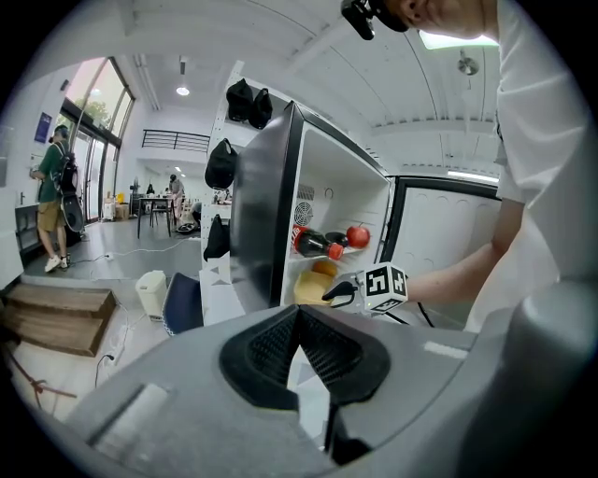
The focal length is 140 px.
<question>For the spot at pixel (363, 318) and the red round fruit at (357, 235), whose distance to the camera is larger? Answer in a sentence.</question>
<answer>Ranking the spot at pixel (363, 318) and the red round fruit at (357, 235) by depth, the farther comes out as the red round fruit at (357, 235).</answer>
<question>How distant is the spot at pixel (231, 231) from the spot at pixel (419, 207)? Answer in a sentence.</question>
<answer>From the spot at pixel (419, 207) to the spot at pixel (231, 231) it is 0.598 metres.</answer>
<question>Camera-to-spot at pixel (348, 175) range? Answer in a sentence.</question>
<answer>The spot at pixel (348, 175) is at a depth of 0.402 metres.</answer>
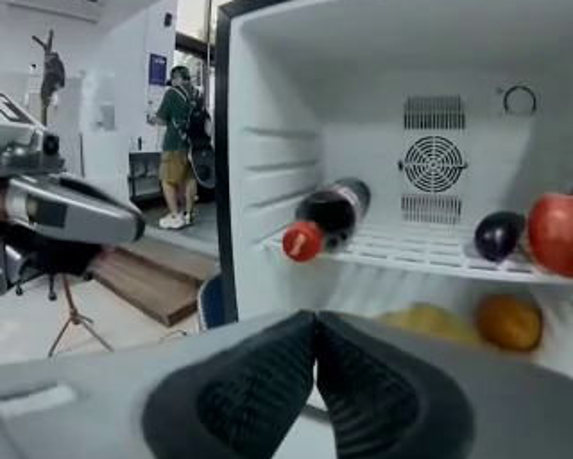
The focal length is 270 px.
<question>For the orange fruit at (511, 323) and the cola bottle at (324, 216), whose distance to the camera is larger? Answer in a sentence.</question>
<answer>Ranking the orange fruit at (511, 323) and the cola bottle at (324, 216) by depth, the farther comes out as the orange fruit.</answer>
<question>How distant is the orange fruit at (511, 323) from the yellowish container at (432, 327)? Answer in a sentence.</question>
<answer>From the yellowish container at (432, 327) to the orange fruit at (511, 323) it is 0.110 metres.</answer>
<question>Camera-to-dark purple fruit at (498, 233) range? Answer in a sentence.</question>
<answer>The dark purple fruit at (498, 233) is at a depth of 0.207 metres.</answer>
